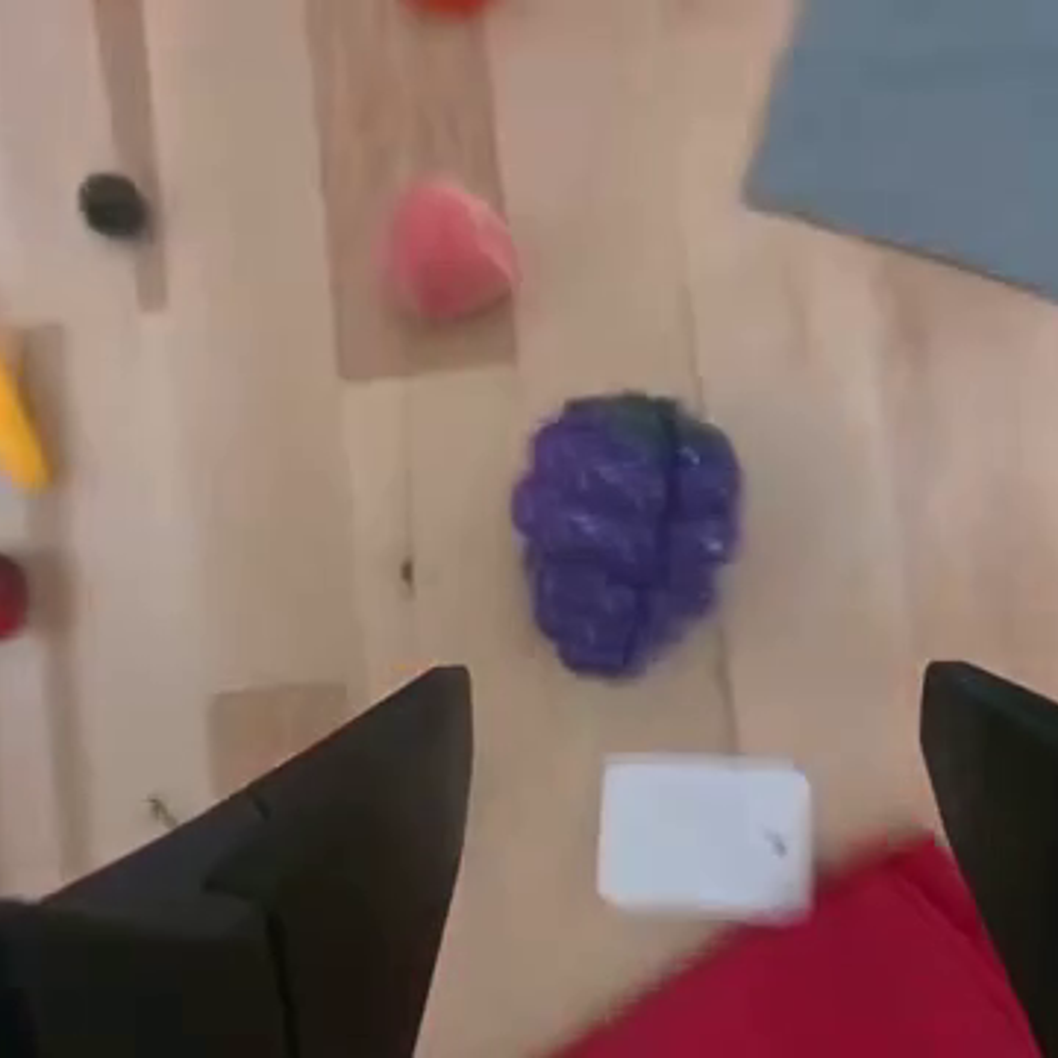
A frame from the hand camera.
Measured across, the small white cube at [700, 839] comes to 2 inches.
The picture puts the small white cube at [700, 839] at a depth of 9 inches.
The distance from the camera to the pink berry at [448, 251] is 8 inches.
